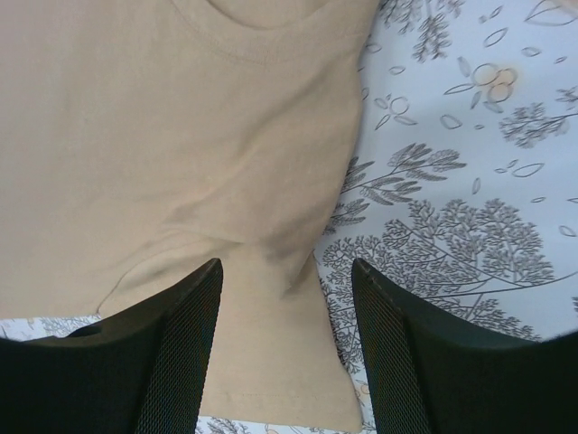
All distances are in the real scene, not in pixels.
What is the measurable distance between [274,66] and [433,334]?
0.517 ft

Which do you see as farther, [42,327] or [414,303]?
[42,327]

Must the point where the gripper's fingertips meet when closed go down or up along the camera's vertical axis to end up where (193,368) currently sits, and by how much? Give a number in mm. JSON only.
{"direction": "down", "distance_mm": 24}

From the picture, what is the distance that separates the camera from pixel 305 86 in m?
0.181

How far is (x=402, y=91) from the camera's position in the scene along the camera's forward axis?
164 millimetres

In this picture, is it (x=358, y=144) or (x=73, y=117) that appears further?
(x=73, y=117)

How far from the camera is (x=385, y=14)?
0.159m

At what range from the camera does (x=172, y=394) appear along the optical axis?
8.7cm

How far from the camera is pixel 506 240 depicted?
16.4 centimetres

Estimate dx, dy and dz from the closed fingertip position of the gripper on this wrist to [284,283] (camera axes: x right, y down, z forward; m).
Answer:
(-0.002, 0.018, 0.065)

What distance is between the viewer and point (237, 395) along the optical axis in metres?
0.261

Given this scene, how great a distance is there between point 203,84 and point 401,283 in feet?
0.514

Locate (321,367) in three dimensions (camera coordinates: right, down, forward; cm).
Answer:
(2.0, 9.3, 22.5)

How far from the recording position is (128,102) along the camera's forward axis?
22.7 centimetres

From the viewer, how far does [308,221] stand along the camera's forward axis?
0.655ft

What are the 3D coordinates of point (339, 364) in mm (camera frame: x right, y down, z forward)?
(31, 89, 219)

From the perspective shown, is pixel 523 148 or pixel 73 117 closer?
pixel 523 148

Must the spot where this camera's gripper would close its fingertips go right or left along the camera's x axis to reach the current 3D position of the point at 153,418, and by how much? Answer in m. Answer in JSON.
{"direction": "left", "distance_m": 0.028}

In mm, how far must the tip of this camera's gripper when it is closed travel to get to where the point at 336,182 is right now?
61

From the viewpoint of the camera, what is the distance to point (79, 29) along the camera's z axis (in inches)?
8.92

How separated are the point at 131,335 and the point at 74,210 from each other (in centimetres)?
24.8

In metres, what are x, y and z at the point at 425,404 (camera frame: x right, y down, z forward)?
(0.026, 0.035, 0.067)

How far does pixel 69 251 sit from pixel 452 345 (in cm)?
31.4

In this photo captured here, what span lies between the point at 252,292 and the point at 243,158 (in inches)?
3.37

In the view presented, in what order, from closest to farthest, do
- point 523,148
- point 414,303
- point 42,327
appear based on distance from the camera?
point 414,303, point 523,148, point 42,327

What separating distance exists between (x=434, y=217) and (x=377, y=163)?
0.039m

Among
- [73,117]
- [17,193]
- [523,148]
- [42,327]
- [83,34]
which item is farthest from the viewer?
[42,327]
